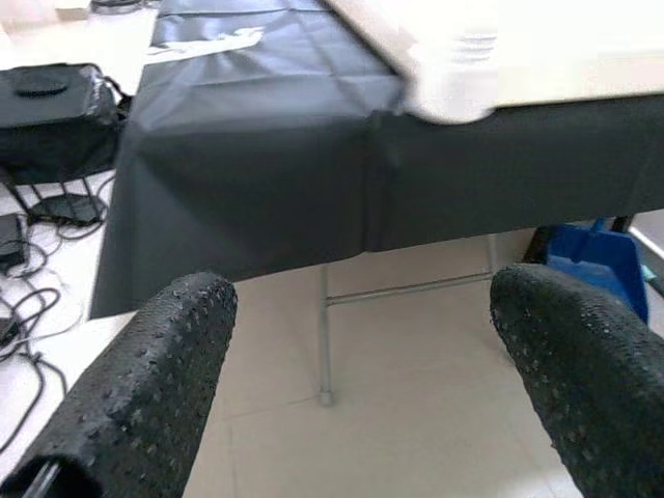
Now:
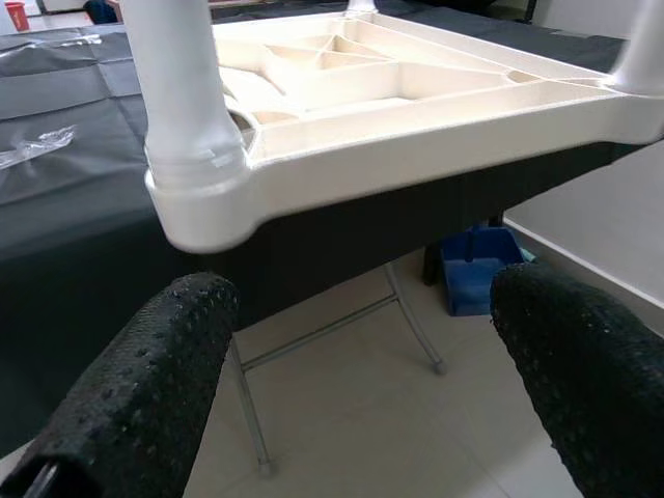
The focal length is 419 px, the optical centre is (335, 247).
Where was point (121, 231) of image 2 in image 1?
[306, 128]
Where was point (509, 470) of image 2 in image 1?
[563, 477]
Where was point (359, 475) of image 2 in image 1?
[409, 431]
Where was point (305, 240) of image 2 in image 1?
[461, 180]
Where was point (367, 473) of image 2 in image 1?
[418, 432]
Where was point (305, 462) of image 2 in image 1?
[362, 402]
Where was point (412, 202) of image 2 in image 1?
[577, 169]
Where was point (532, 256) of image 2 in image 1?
[652, 275]
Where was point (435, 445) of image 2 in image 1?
[491, 428]
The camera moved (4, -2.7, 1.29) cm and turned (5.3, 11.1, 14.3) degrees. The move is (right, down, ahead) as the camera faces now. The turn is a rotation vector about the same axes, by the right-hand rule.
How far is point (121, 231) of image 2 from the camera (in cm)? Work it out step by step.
Match in image 1: (306, 128)
Lens distortion: small
With the camera's turn undone = (306, 128) rotated by (-5.3, -11.1, -14.3) degrees = (200, 186)
Disparity in x = 200 − 121 = 79 px
Pixels from centre = 200 − 335 = -135 px
Depth = (focal length × move right − pixels from centre × move ahead) ÷ disparity = (419 × 4 − (-135) × 1.29) ÷ 79 = (1676 − (-174.15)) ÷ 79 = 1850.15 ÷ 79 = 23.4 cm
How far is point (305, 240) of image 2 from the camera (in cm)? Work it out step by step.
Match in image 1: (461, 180)
Lens distortion: small
With the camera's turn undone = (461, 180) rotated by (-5.3, -11.1, -14.3) degrees = (362, 203)
Disparity in x = 362 − 305 = 57 px
Pixels from centre = 362 − 335 = 27 px
Depth = (focal length × move right − pixels from centre × move ahead) ÷ disparity = (419 × 4 − 27 × 1.29) ÷ 57 = (1676 − 34.83) ÷ 57 = 1641.17 ÷ 57 = 28.8 cm
